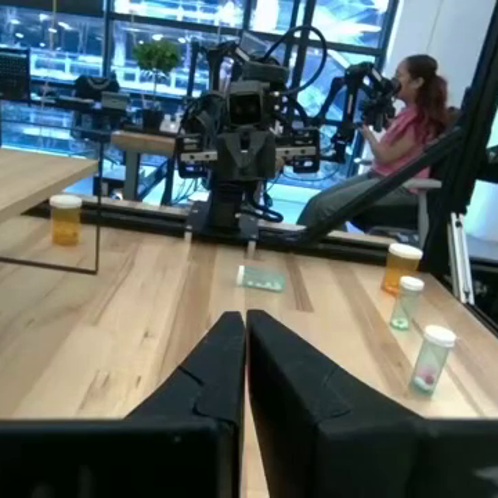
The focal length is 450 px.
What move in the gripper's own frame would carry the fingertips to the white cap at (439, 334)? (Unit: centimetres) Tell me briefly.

Head 20.5cm to the right, 15.3cm down and 26.2cm forward.

